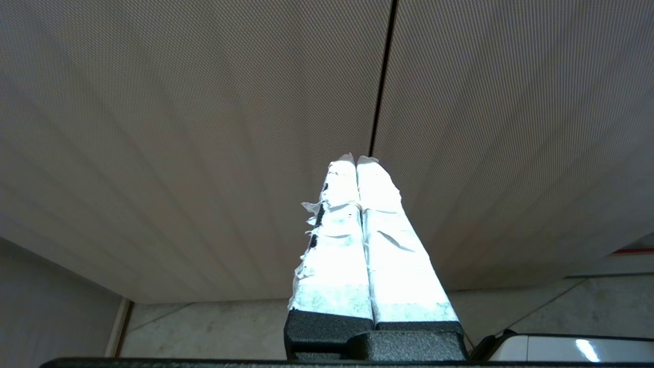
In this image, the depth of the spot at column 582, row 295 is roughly 71.8 centimeters.
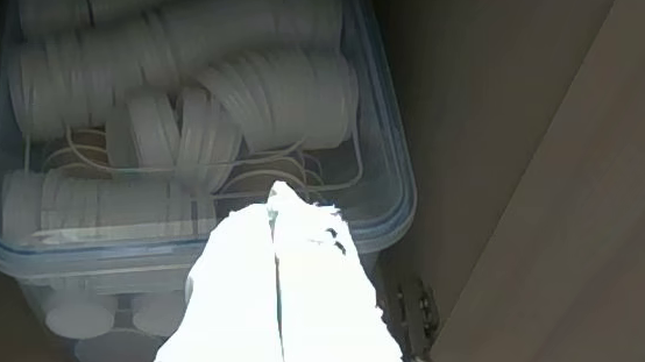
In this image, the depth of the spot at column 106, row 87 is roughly 60.1 centimeters.
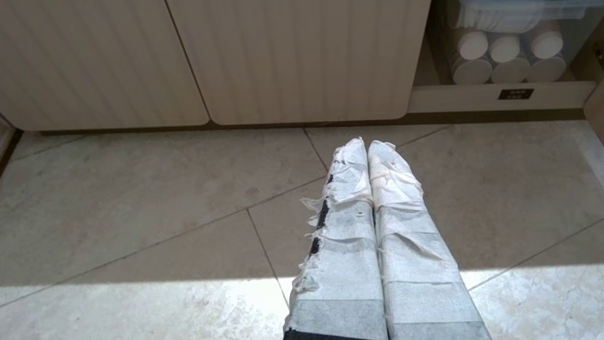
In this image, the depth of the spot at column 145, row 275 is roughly 77.8 centimeters.
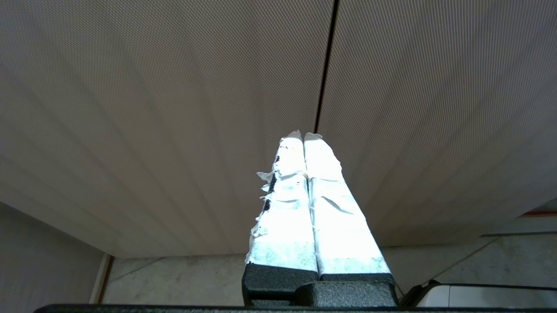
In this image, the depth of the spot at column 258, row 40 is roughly 19.2 centimeters.
